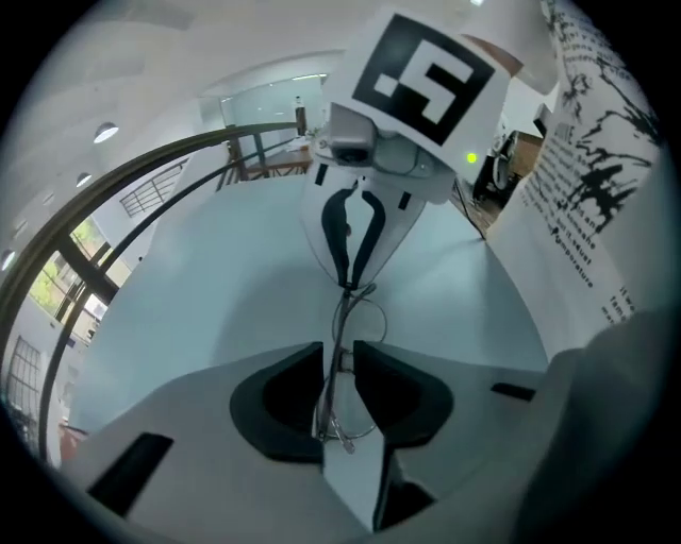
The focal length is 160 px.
Which lies at the greater depth: the spot at pixel (200, 279) or the spot at pixel (464, 307)?
The spot at pixel (200, 279).
What's the camera depth reading for the spot at pixel (387, 193)? Round it.
I'd say 11 centimeters.
Distance of the spot at pixel (439, 324) from camera < 30 centimeters? True or false?
True
Camera-to-spot at pixel (379, 307) range? Round it.
Its depth is about 18 centimeters.
Say whether the spot at pixel (222, 148) sits closer to the lens than the spot at pixel (231, 216) does. True or false?
False
